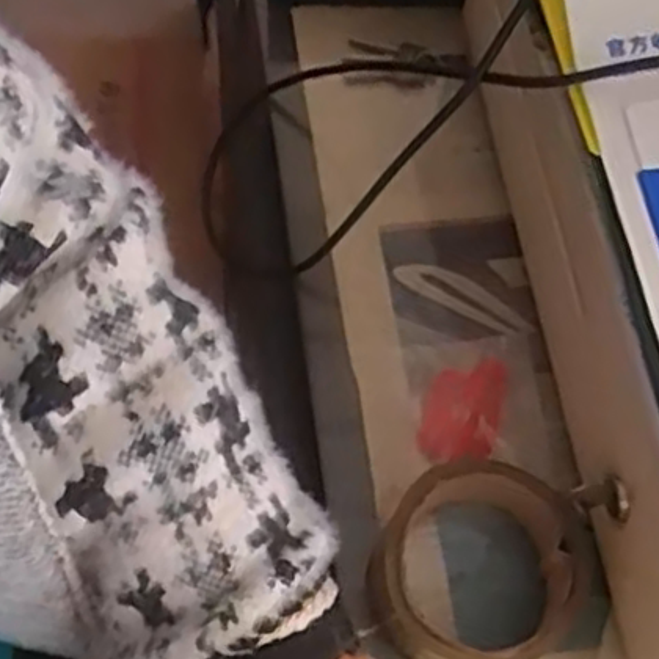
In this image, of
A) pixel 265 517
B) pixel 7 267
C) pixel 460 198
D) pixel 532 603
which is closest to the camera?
pixel 7 267

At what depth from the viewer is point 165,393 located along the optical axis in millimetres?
332

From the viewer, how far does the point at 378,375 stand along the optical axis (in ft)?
1.604

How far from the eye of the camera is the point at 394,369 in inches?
19.48

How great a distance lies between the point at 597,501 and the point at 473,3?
1.063 feet

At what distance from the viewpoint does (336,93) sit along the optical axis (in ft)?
1.946

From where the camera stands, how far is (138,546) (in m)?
0.330

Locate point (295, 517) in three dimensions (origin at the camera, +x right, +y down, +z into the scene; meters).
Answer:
(-0.013, 0.069, 0.350)

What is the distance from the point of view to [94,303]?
31.8 cm

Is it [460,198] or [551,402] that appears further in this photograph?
[460,198]

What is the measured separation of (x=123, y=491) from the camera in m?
0.324

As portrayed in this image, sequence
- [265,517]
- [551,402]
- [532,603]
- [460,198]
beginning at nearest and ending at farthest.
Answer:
[265,517] < [532,603] < [551,402] < [460,198]

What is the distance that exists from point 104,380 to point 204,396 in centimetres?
3.6

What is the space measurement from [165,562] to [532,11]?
306mm

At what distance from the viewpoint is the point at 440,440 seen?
0.483 meters

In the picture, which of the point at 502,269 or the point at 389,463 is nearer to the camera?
the point at 389,463

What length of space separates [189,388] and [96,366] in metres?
0.034

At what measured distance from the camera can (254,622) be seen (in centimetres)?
32.1

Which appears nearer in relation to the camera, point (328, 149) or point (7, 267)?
point (7, 267)

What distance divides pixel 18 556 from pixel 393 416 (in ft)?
0.738

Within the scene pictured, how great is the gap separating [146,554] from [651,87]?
0.933ft

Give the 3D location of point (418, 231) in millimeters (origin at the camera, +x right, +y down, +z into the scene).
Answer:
(50, -55, 553)

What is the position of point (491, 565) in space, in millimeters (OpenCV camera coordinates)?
(79, 116, 469)
